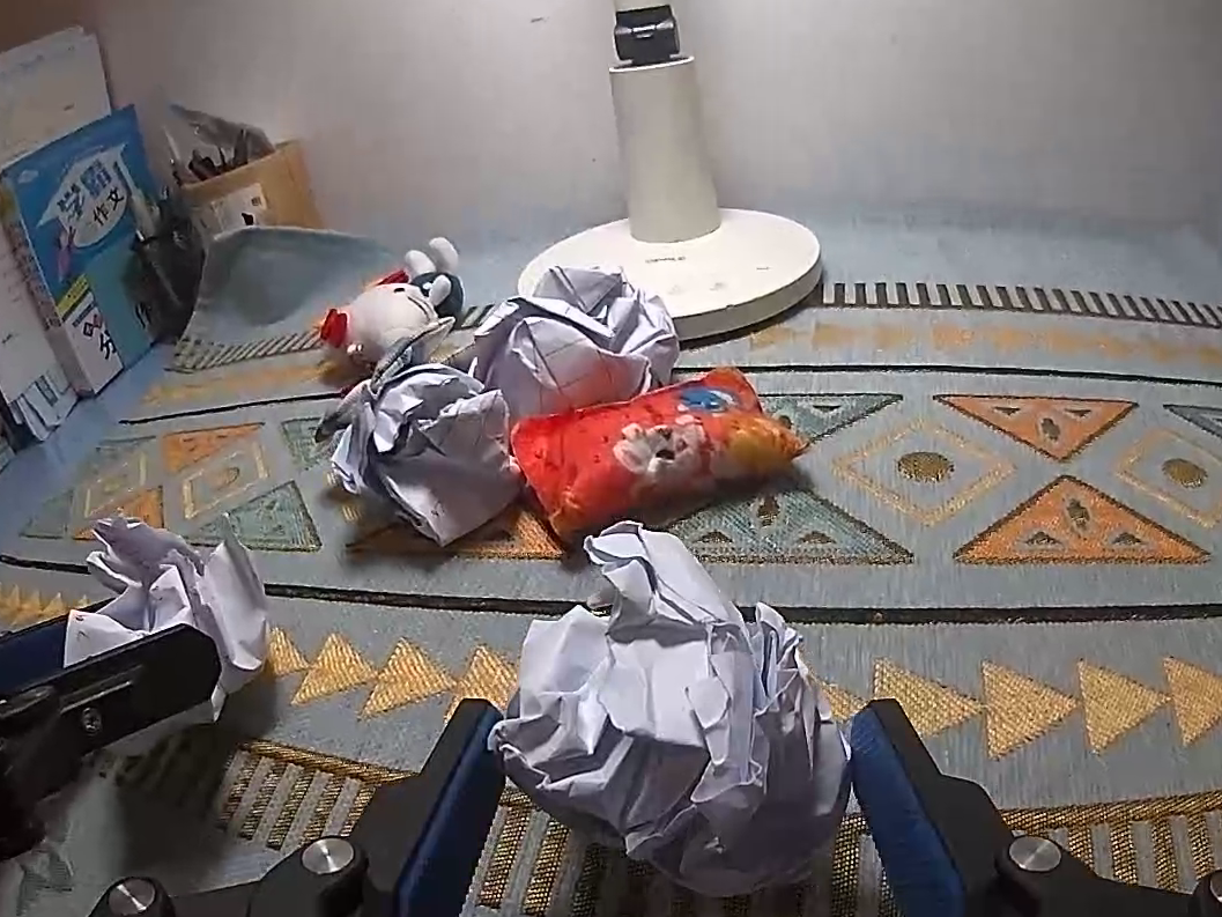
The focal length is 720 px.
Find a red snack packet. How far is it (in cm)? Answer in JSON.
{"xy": [597, 465], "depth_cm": 20.8}
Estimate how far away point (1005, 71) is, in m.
0.321
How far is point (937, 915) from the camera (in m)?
0.071
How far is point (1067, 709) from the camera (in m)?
0.151
